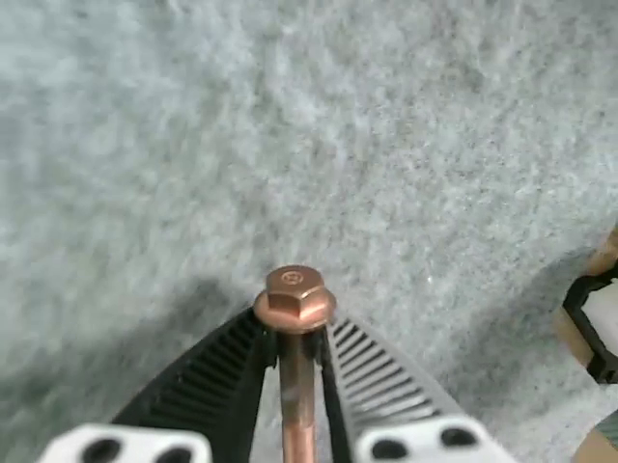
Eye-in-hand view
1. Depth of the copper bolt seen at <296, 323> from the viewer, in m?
0.109 meters
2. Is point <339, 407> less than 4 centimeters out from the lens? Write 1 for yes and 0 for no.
0
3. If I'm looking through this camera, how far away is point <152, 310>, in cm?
13.2 centimeters
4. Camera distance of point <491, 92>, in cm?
13.8 centimeters
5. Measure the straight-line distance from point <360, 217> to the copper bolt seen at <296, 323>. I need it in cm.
4.8 centimeters
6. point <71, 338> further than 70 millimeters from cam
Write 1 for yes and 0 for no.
1
